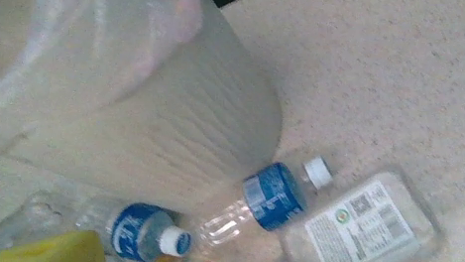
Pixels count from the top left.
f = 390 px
**In a sideways sweep starting at the far right edge of the camera view, does the gripper line up with the white-labelled bottle at [378, 227] after or before its current spot?
1: after
2: before**
2: before

**Suppose the picture is shown in a mirror. Does the white-labelled bottle at [378, 227] then appear on the left?
1: no
2: yes**
2: yes

